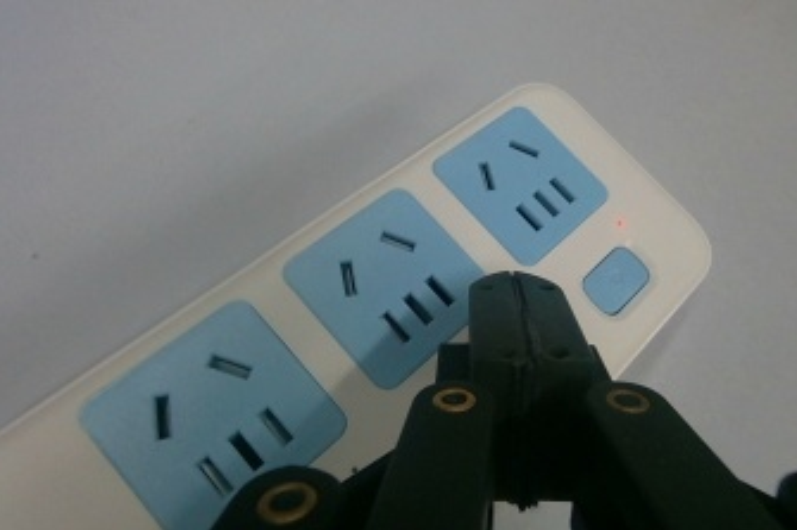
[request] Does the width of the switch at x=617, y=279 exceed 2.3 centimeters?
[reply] no
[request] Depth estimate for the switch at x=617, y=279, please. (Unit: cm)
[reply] 12.5 centimeters
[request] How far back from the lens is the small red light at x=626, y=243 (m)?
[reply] 0.129 meters
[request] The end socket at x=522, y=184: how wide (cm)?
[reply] 3.4 centimeters
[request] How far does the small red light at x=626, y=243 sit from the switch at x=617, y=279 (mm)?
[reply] 11 millimeters
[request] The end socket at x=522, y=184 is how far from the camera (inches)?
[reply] 5.0 inches
